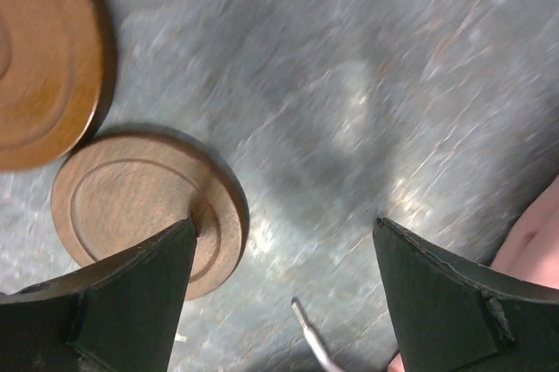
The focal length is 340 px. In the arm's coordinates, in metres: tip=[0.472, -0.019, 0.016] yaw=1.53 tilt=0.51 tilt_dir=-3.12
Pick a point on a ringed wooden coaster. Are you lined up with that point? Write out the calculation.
Ringed wooden coaster: pixel (139, 181)
Going straight down, the gripper lands at: (284, 217)
Gap right in the image ≈ -0.062 m
Gap up in the image ≈ 0.019 m
Image right, in the arm's axes = (cos(yaw), sin(yaw)) = (cos(1.53), sin(1.53)) = (0.041, 0.999)
Image up, in the arm's axes = (-sin(yaw), cos(yaw)) = (-0.999, 0.041)
Move = gap right · image right + gap up · image up = -0.062 · (0.041, 0.999) + 0.019 · (-0.999, 0.041) = (-0.022, -0.061) m
Goal = tip + move = (0.472, -0.019) + (-0.022, -0.061) = (0.450, -0.080) m
Length of the move = √((-0.022)² + (-0.061)²) = 0.065 m
Lined up (within 0.02 m)? 0.065 ≥ 0.02, so no
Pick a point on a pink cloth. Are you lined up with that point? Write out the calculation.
Pink cloth: pixel (557, 253)
Going straight down, the gripper lands at: (284, 217)
Gap right in the image ≈ 0.101 m
Gap up in the image ≈ 0.003 m
Image right, in the arm's axes = (cos(yaw), sin(yaw)) = (cos(1.53), sin(1.53)) = (0.041, 0.999)
Image up, in the arm's axes = (-sin(yaw), cos(yaw)) = (-0.999, 0.041)
Move = gap right · image right + gap up · image up = 0.101 · (0.041, 0.999) + 0.003 · (-0.999, 0.041) = (0.001, 0.101) m
Goal = tip + move = (0.472, -0.019) + (0.001, 0.101) = (0.473, 0.082) m
Length of the move = √(0.001² + 0.101²) = 0.101 m
Lined up (within 0.02 m)? 0.101 ≥ 0.02, so no
